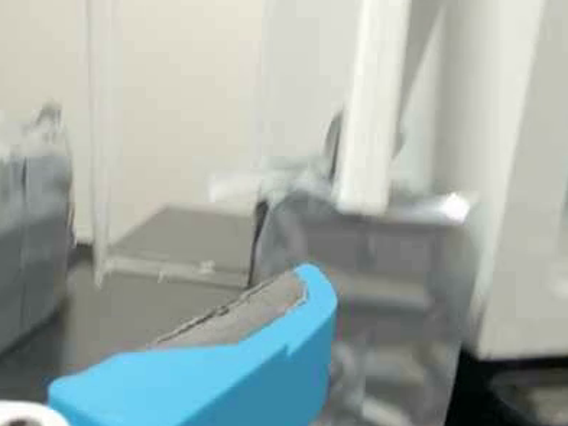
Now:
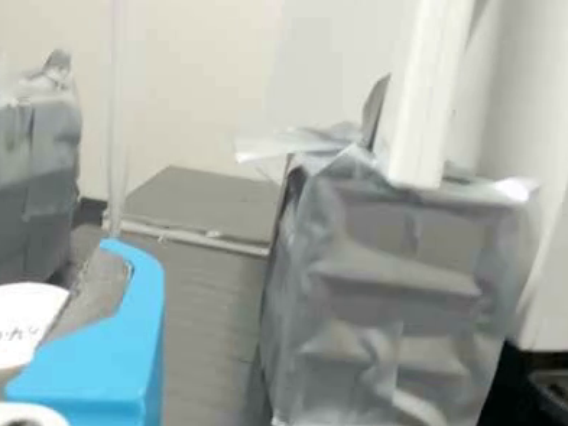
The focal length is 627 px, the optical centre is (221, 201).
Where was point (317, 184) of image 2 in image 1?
[277, 215]
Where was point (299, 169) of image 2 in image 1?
[264, 203]
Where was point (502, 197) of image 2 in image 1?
[441, 216]
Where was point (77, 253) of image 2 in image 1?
[74, 293]
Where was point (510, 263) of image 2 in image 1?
[458, 276]
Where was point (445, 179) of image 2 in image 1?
[391, 203]
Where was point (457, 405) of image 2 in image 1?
[423, 412]
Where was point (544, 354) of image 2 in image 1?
[505, 360]
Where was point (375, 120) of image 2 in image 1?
[334, 152]
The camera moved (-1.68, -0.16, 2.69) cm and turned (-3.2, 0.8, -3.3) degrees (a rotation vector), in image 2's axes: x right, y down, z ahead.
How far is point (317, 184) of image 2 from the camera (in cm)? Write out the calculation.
Match in image 1: (277, 215)
Lens distortion: small
With the camera's turn undone = (277, 215) rotated by (3.2, -0.8, 3.3) degrees = (268, 183)
Parallax in x = 268 - 317 = -49 px
Pixels from centre = 268 - 221 = 47 px
Depth = (focal length * move right - pixels from centre * move ahead) / parallax = (627 * (-1.68) - 47 * 2.69) / (-49) = (-1053.36 - 126.43) / (-49) = -1179.79 / (-49) = 24.1 cm
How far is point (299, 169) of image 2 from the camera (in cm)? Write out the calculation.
Match in image 1: (264, 203)
Lens distortion: small
With the camera's turn undone = (264, 203) rotated by (3.2, -0.8, 3.3) degrees = (256, 170)
Parallax in x = 256 - 299 = -43 px
Pixels from centre = 256 - 221 = 35 px
Depth = (focal length * move right - pixels from centre * move ahead) / parallax = (627 * (-1.68) - 35 * 2.69) / (-43) = (-1053.36 - 94.15) / (-43) = -1147.51 / (-43) = 26.7 cm
